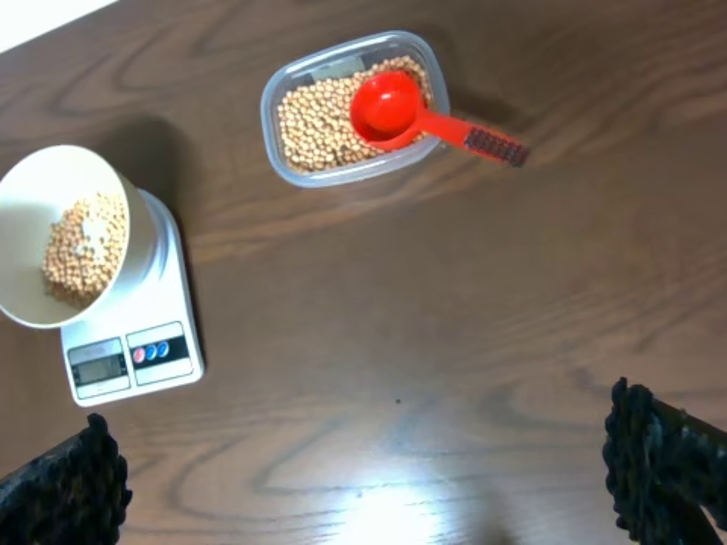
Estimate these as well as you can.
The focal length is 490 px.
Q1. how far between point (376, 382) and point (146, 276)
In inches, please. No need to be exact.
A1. about 10 in

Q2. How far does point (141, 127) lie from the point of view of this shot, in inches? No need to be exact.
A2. about 22 in

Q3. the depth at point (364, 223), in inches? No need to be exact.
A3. about 19 in

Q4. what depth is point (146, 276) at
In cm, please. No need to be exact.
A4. about 47 cm

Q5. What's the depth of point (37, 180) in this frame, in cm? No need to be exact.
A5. about 47 cm

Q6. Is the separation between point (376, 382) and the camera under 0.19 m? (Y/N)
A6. N

